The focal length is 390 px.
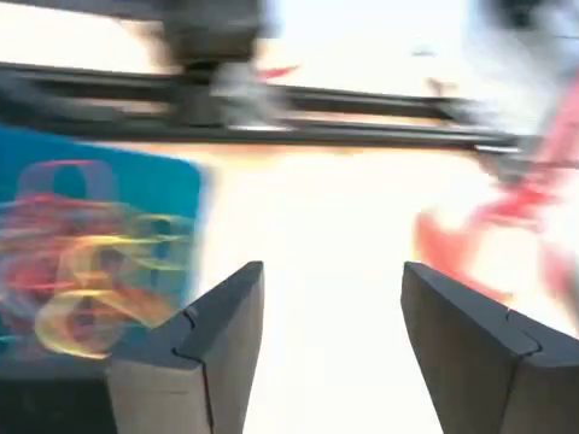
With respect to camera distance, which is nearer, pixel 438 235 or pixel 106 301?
pixel 106 301

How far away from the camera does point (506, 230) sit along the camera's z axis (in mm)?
397

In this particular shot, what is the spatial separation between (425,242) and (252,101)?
21.0cm

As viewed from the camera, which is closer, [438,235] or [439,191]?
[438,235]

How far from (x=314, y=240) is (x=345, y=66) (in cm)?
26.1

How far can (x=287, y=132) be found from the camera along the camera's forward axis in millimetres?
387

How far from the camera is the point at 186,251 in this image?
0.308m

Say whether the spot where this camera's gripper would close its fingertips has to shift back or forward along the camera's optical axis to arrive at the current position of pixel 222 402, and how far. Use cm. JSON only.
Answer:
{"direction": "back", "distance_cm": 4.1}

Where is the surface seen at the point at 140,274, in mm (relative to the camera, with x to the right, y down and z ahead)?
(-108, 42, 289)

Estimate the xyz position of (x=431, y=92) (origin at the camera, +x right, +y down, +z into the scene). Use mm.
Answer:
(178, -157, 485)

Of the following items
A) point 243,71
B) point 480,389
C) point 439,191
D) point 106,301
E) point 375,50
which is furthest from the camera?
point 375,50

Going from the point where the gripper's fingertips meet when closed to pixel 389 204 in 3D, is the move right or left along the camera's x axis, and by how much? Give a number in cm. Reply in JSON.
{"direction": "right", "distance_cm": 8.4}

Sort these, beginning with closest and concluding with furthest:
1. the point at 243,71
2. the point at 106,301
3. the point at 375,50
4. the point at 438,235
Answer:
the point at 106,301, the point at 243,71, the point at 438,235, the point at 375,50

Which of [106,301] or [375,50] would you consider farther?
[375,50]

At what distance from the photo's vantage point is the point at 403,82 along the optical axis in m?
0.486

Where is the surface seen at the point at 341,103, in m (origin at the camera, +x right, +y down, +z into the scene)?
(0.057, -0.123, 0.422)

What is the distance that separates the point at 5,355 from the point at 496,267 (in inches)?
15.49

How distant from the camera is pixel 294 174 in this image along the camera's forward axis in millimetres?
379

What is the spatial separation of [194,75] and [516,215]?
34.5cm

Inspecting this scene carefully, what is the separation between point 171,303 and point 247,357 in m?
0.215

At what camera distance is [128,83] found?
0.368 meters

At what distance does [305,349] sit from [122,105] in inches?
10.50

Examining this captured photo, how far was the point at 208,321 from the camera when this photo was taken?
0.071 meters

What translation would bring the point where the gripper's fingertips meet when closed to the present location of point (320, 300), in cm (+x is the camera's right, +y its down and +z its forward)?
(1.0, 4.9, 20.7)

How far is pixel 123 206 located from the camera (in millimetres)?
315

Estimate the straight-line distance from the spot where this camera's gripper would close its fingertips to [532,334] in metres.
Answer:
0.051

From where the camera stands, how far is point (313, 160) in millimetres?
394
